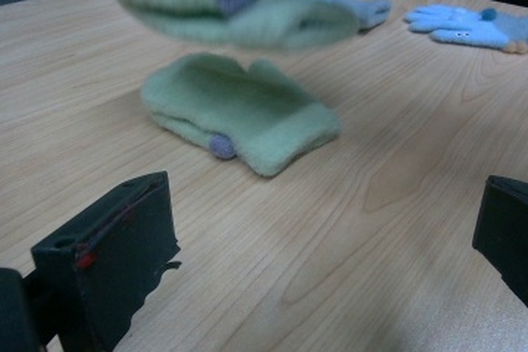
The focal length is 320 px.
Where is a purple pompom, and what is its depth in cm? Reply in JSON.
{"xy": [221, 145], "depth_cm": 17.0}
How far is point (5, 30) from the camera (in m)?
0.310
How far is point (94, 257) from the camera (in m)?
0.060
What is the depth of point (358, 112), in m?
0.214
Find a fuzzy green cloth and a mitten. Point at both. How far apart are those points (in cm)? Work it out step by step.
Fuzzy green cloth: at (208, 97), depth ~ 18.4 cm
Mitten: at (491, 30), depth ~ 28.0 cm
Gap in the image plane ~ 24.1 cm
Depth gap = 28.0 - 18.4 = 9.6 cm
Straight-line distance = sqrt(gap in the image plane**2 + depth gap**2) = sqrt(24.1**2 + 9.6**2) = 25.9 cm
